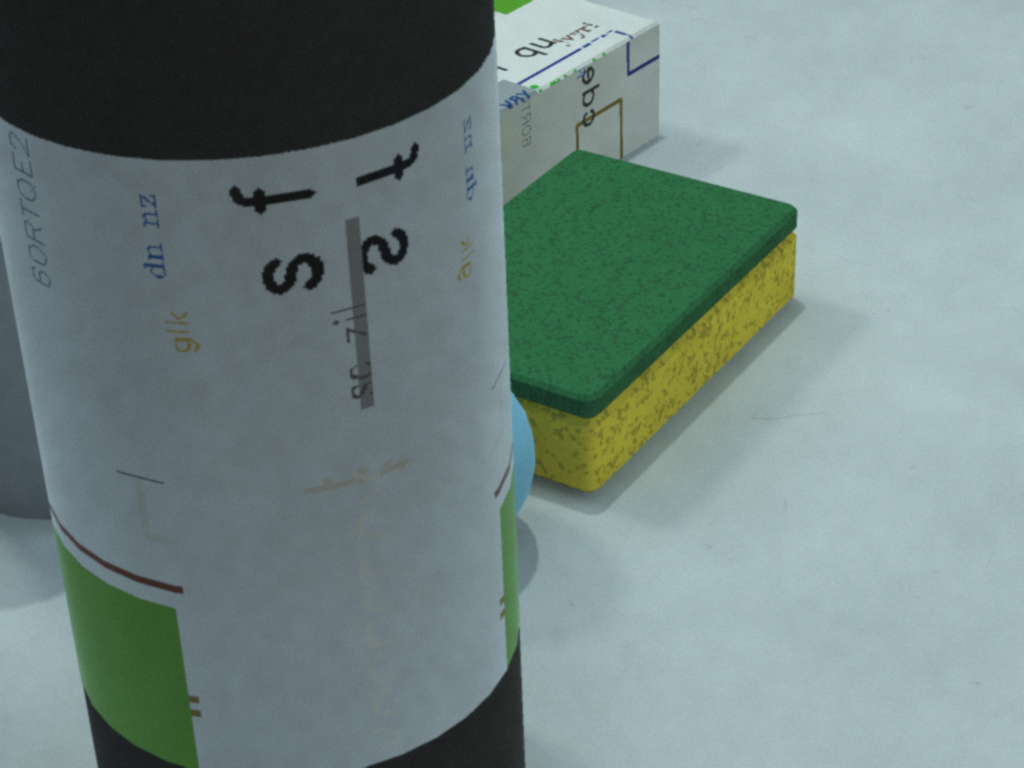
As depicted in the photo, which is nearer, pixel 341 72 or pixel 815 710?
pixel 341 72

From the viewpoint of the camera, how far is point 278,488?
1.062 feet

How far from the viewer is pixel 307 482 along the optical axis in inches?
12.75

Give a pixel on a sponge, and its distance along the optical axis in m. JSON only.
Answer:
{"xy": [630, 302], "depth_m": 0.500}

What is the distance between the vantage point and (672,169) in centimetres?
60.9

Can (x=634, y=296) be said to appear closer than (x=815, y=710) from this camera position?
No

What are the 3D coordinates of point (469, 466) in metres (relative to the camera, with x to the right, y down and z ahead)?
(-0.007, 0.013, 0.342)

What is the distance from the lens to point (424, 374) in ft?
1.07

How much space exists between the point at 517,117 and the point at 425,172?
26.3cm

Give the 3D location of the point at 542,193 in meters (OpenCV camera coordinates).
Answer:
(0.007, -0.046, 0.545)

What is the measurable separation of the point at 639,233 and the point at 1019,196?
0.401ft

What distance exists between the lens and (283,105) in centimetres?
29.2

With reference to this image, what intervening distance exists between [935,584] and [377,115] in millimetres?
202

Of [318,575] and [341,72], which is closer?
[341,72]

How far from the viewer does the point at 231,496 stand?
324mm

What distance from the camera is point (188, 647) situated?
342 mm

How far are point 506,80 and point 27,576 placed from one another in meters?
0.19

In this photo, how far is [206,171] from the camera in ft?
0.97
